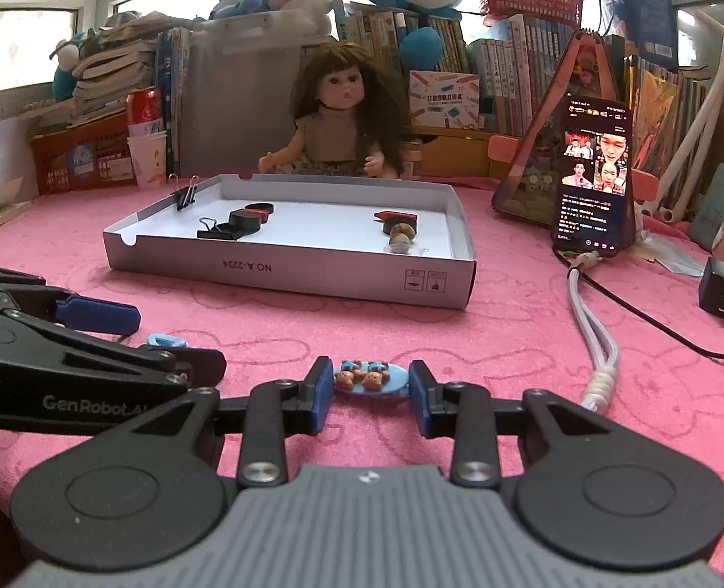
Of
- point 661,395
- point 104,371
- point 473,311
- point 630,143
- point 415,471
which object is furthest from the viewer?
point 630,143

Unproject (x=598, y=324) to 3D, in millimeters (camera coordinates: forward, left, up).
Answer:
(210, -157, -22)

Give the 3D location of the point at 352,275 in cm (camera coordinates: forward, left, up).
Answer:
(23.9, 0.6, 1.2)

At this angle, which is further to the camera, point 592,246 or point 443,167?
point 443,167

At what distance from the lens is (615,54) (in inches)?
17.45

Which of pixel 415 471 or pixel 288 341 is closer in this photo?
pixel 415 471

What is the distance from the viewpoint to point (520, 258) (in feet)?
1.045

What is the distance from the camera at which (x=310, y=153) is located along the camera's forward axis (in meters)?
0.530

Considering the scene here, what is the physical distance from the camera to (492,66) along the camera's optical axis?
501 mm

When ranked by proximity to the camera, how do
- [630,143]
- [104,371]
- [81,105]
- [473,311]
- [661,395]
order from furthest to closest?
[81,105] → [630,143] → [473,311] → [661,395] → [104,371]

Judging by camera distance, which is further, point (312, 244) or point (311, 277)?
point (312, 244)

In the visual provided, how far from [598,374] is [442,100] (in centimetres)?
51.7

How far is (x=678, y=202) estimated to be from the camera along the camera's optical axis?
0.457m

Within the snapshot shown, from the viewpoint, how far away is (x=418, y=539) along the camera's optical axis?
43 mm

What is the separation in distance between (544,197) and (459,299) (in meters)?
0.246

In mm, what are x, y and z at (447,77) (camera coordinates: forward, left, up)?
(517, -139, 351)

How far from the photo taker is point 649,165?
1.573 ft

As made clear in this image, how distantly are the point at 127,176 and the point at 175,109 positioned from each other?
168 millimetres

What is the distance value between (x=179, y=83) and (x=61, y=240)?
0.376 m

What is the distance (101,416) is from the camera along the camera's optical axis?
79 mm

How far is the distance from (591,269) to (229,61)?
64.6 cm

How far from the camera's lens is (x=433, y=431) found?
0.101 m

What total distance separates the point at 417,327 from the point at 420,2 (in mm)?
621
